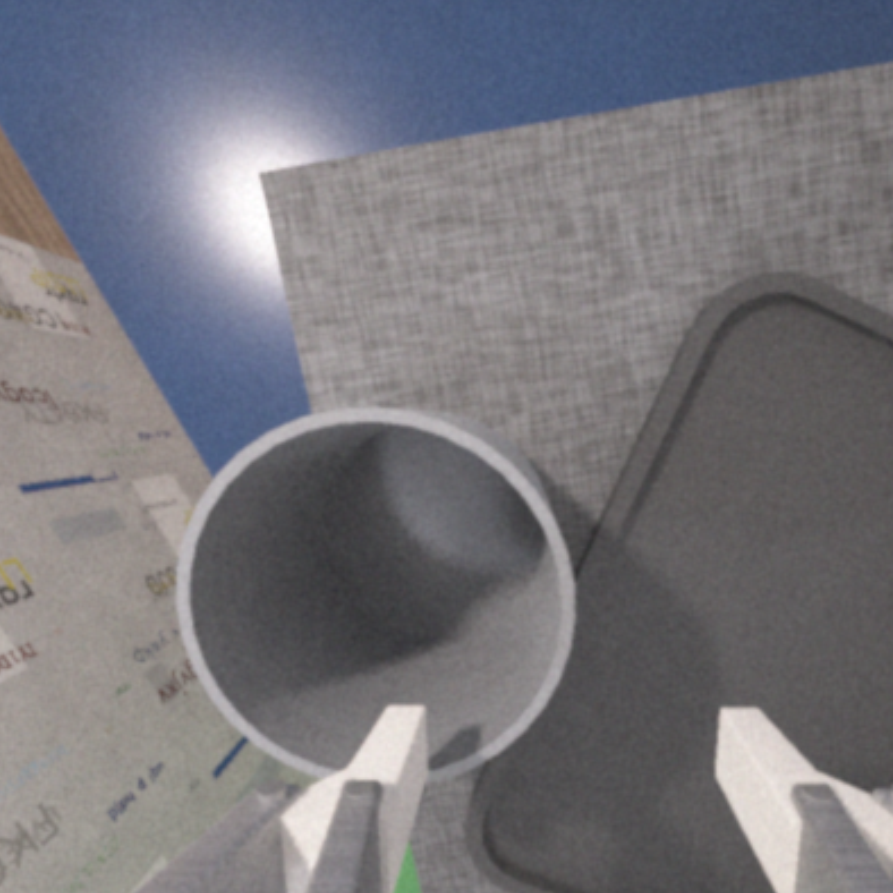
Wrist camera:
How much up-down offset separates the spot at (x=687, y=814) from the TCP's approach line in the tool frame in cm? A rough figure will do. down by 10
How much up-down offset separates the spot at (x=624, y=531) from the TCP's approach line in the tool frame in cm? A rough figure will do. up by 3
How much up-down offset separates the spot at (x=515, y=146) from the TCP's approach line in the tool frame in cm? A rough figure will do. up by 17
